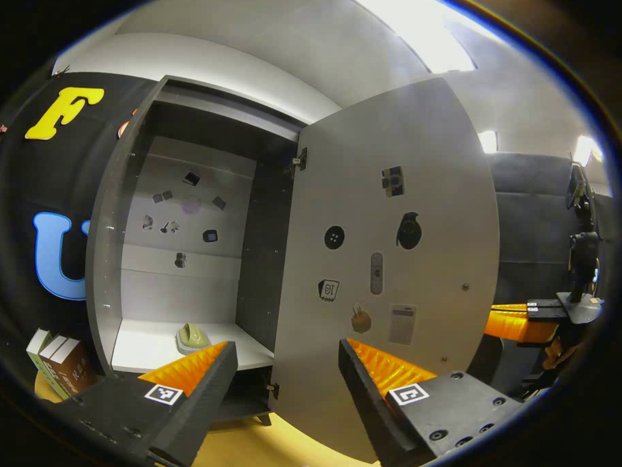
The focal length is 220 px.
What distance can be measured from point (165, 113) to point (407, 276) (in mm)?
579

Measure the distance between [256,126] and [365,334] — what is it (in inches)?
19.85

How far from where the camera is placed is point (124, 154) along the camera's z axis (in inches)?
9.43

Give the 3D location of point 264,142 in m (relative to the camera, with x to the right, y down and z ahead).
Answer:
(-0.115, -0.271, 0.518)

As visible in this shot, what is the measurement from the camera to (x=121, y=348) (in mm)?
244

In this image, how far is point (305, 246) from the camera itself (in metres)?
0.403

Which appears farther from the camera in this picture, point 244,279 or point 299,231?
point 244,279

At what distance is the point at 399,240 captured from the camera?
0.883 ft

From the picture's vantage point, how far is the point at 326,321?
0.323 metres

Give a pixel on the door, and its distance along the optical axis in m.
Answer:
[390,264], 0.271 m

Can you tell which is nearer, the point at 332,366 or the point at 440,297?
the point at 440,297

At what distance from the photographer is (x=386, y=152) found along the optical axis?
0.309 metres

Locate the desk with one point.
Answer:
(255, 449)

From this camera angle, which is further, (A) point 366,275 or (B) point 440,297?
(A) point 366,275

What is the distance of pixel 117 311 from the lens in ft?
1.093

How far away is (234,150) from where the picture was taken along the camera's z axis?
592 mm

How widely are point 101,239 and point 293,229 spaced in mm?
358

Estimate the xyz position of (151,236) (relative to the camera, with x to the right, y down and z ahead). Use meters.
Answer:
(-0.429, 0.004, 0.479)

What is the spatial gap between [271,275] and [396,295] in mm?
300
